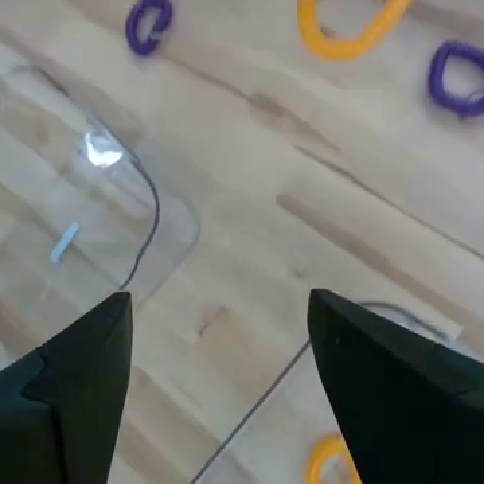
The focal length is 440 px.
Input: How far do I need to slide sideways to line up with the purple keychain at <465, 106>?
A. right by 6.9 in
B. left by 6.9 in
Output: A.
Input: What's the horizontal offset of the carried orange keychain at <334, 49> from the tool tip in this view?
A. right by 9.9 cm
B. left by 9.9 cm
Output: A.
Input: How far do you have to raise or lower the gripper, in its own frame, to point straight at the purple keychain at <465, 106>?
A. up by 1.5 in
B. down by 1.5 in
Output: A.
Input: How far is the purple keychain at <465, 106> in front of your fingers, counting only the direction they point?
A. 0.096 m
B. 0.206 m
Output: B.
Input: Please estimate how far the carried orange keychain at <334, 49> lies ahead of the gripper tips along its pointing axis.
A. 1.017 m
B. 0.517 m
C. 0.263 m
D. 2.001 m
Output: C.
